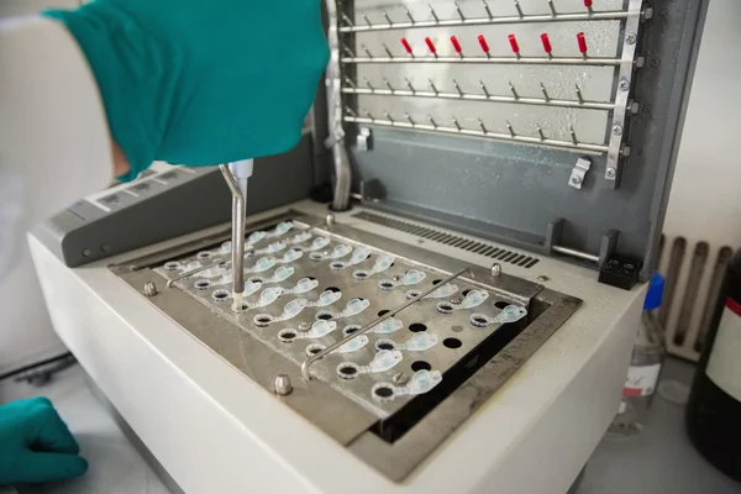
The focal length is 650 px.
farther one between the ventilation slot at <451, 241> and the metal pipette at <237, 224>: ventilation slot
